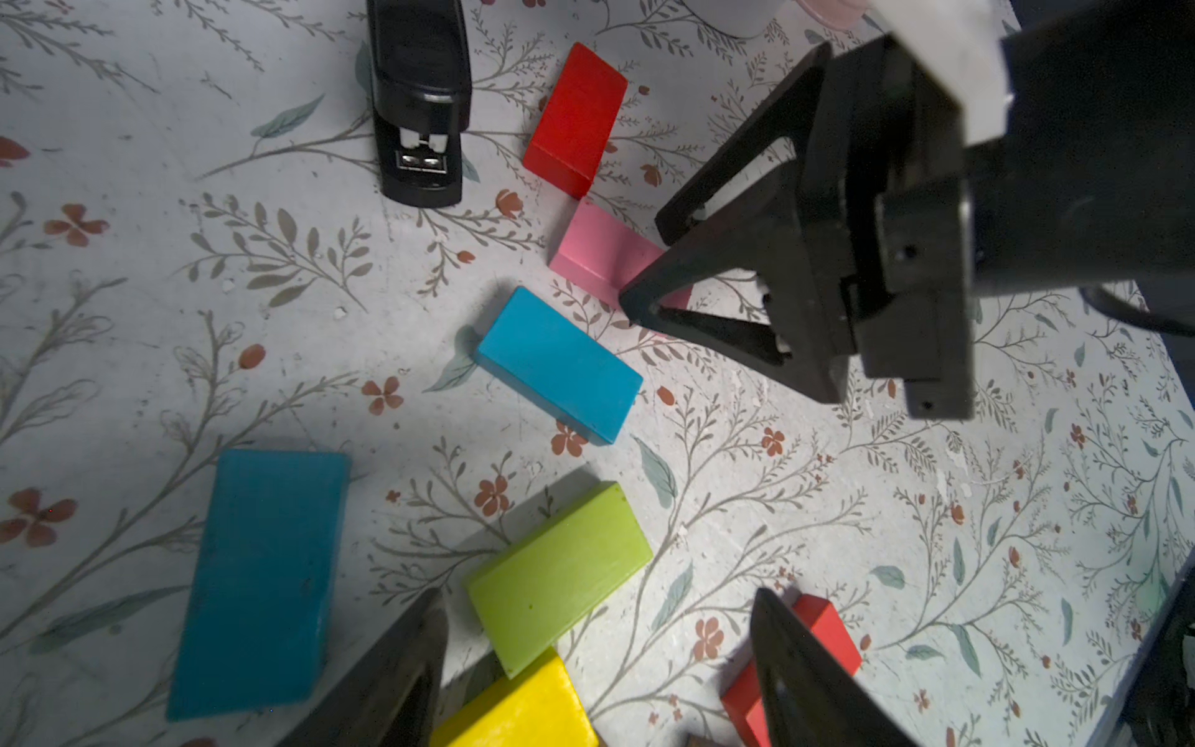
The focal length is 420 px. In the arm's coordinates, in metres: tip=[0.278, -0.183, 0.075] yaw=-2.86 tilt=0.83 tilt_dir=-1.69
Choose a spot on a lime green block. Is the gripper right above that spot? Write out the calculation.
Lime green block: pixel (560, 569)
Spot straight below the gripper: (540, 577)
Gap right in the picture ≈ 0.007 m
Gap up in the picture ≈ 0.002 m
Picture right, in the arm's axes = (cos(yaw), sin(yaw)) = (cos(-2.86), sin(-2.86)) = (-0.961, -0.278)
Picture up, in the arm's axes = (-sin(yaw), cos(yaw)) = (0.278, -0.961)
Move = gap right × picture right + gap up × picture up = 0.007 × (-0.961, -0.278) + 0.002 × (0.278, -0.961) = (-0.006, -0.004) m
Goal = tip + move = (0.278, -0.183) + (-0.006, -0.004) = (0.272, -0.187) m
Length of the move = √((-0.006)² + (-0.004)²) = 0.007 m
Lined up (within 0.02 m)? 0.007 < 0.02, so yes
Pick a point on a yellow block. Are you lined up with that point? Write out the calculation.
Yellow block: pixel (517, 709)
Spot straight below the gripper: (540, 577)
Gap right in the picture ≈ -0.006 m
Gap up in the picture ≈ -0.034 m
Picture right, in the arm's axes = (cos(yaw), sin(yaw)) = (cos(-2.86), sin(-2.86)) = (-0.961, -0.278)
Picture up, in the arm's axes = (-sin(yaw), cos(yaw)) = (0.278, -0.961)
Move = gap right × picture right + gap up × picture up = -0.006 × (-0.961, -0.278) + (-0.034) × (0.278, -0.961) = (-0.004, 0.034) m
Goal = tip + move = (0.278, -0.183) + (-0.004, 0.034) = (0.274, -0.149) m
Length of the move = √((-0.004)² + 0.034²) = 0.034 m
Lined up (within 0.02 m)? 0.034 ≥ 0.02, so no
